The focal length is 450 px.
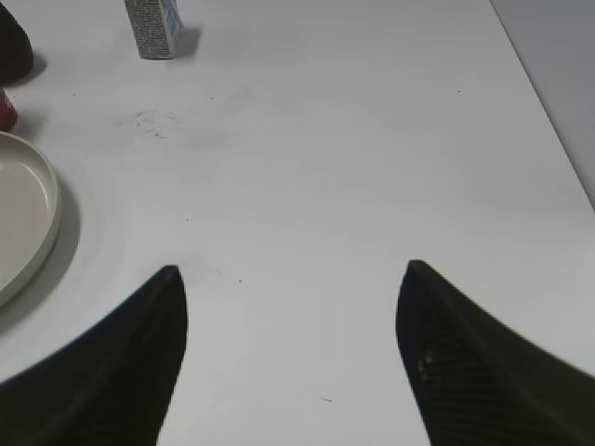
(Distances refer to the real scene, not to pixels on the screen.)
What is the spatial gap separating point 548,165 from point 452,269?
5.83 inches

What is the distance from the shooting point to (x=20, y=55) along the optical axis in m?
0.524

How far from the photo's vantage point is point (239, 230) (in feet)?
1.291

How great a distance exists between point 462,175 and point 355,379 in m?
0.209

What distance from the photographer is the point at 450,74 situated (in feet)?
1.654

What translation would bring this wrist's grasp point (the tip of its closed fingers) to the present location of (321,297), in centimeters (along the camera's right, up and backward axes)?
(1.8, -4.5, -23.0)

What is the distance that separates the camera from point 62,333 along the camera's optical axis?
349mm

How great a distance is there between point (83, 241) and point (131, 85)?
8.30 inches

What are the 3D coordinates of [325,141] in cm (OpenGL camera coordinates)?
(2.6, 6.4, -45.2)

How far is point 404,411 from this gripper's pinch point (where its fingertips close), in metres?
0.222

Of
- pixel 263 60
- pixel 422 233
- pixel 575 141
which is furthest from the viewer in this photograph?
pixel 263 60

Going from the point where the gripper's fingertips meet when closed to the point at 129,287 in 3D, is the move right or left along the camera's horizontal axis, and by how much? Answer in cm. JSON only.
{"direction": "left", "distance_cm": 13.5}

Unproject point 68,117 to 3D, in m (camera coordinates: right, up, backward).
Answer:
(-0.250, 0.096, -0.497)

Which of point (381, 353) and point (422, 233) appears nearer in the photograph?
point (381, 353)

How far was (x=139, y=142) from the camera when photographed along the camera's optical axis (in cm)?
46.6

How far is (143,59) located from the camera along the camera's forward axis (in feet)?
1.805

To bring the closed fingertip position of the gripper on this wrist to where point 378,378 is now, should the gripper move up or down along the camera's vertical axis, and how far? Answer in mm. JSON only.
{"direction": "down", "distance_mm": 93}

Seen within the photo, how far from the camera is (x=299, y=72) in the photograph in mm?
523

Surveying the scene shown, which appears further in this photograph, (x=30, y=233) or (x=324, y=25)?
(x=324, y=25)

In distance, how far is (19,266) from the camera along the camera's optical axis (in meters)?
0.376

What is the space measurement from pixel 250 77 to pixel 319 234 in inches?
9.02

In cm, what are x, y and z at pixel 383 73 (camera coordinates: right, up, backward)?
(9.4, 14.8, -51.2)

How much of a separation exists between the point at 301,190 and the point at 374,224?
0.074 m

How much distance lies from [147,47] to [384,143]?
0.995ft

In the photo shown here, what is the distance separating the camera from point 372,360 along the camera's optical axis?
321 mm

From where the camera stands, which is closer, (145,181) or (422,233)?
(422,233)

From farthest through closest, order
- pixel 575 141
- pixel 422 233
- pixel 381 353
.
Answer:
pixel 575 141 > pixel 422 233 > pixel 381 353
